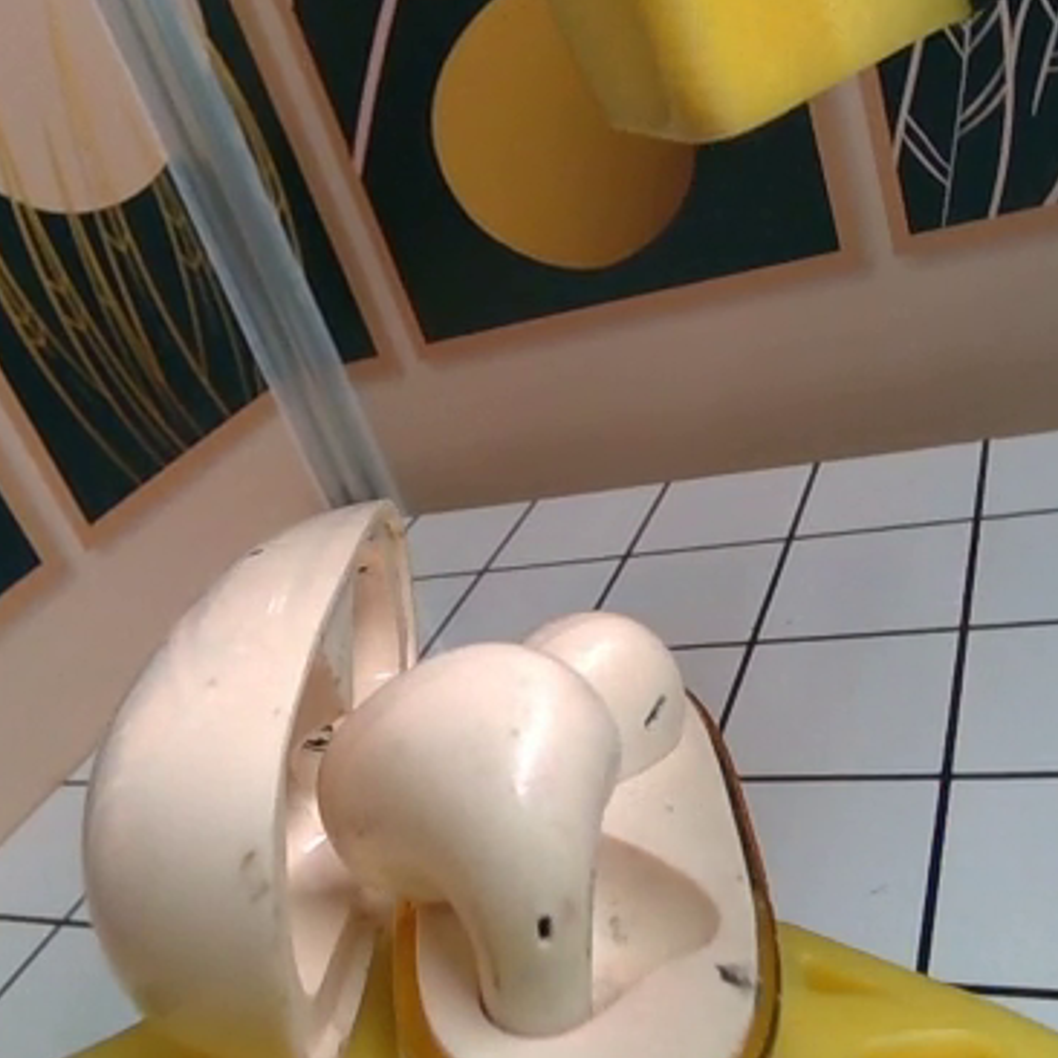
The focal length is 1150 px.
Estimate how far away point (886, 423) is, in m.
0.746
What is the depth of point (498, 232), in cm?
77.9
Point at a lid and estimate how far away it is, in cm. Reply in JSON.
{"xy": [215, 871], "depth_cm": 6.0}
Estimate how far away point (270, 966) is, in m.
0.060
